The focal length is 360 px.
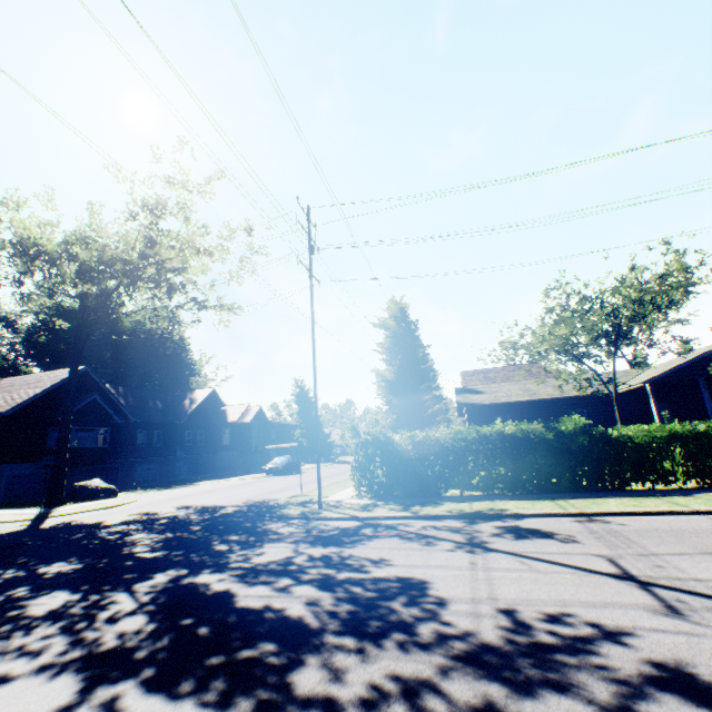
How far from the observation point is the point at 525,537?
739 cm

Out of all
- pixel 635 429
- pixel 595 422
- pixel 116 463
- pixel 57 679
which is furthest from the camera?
pixel 116 463

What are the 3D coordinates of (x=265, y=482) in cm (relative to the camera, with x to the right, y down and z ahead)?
(-654, 911, 2569)

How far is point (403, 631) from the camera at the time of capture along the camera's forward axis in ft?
13.2

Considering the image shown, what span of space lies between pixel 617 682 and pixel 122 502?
21.4m

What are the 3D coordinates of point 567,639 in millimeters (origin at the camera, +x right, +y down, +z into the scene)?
(2165, 2892, 3637)

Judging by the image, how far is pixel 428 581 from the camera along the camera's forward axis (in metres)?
5.41

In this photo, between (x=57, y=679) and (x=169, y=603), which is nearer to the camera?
(x=57, y=679)

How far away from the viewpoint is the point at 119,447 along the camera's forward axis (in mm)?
32531

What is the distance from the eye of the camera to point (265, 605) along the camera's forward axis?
4953 millimetres

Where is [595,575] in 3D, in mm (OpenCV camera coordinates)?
(3504, 3211, 5203)

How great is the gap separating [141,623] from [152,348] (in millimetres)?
54685

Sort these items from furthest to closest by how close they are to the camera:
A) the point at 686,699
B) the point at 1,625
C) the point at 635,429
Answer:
the point at 635,429, the point at 1,625, the point at 686,699

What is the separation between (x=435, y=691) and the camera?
3.01 meters

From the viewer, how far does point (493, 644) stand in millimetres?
3633

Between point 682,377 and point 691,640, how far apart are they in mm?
22374

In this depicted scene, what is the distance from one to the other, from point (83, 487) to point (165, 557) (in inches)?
717

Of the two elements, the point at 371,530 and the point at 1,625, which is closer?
the point at 1,625

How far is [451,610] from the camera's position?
444cm

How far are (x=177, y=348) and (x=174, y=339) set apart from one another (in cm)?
142

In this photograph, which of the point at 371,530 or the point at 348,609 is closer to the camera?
the point at 348,609

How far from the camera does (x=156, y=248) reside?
67.9 feet

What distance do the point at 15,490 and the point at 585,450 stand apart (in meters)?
34.5
